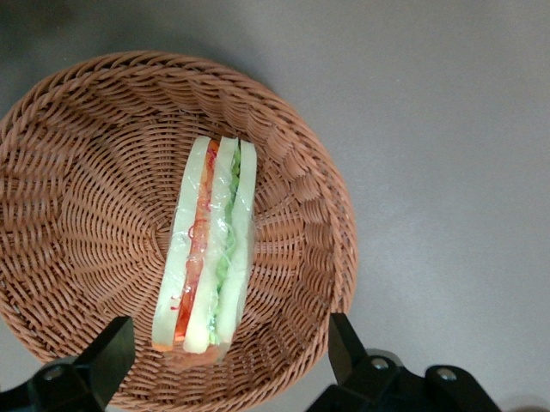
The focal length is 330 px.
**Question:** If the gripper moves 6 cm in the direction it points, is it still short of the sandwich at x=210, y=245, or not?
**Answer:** No

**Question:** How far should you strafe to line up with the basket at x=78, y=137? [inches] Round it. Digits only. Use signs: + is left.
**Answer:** 6

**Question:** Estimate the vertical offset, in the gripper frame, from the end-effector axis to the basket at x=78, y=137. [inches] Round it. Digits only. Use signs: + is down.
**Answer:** -4

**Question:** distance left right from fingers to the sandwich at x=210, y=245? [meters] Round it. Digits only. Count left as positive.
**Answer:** 0.03

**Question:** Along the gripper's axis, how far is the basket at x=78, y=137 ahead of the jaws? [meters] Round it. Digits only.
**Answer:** 0.12

